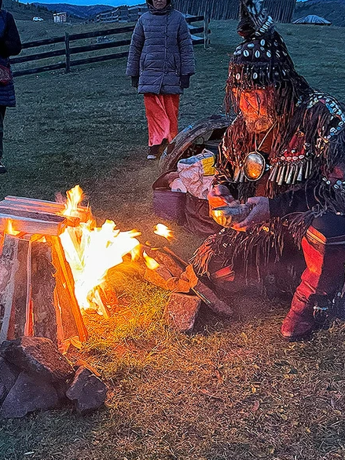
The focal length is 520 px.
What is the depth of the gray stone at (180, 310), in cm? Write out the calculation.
Edge pixels: (183, 293), (183, 332)
Real size: about 25.3 cm
Apparent size = 332 - 293 = 39 px
Depth = focal length * real size / apparent size = 520 * 25.3 / 39 = 337.3 cm
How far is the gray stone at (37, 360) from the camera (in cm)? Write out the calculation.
Edge pixels: (2, 344), (74, 373)
Real size: about 40.4 cm
Apparent size = sqrt((74 - 2)^2 + (373 - 344)^2) = 78 px
Depth = focal length * real size / apparent size = 520 * 40.4 / 78 = 269.3 cm
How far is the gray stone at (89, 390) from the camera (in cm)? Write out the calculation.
Edge pixels: (96, 375), (77, 413)
Real size: about 21.2 cm
Apparent size = sqrt((96 - 77)^2 + (413 - 375)^2) = 42 px
Depth = focal length * real size / apparent size = 520 * 21.2 / 42 = 262.5 cm
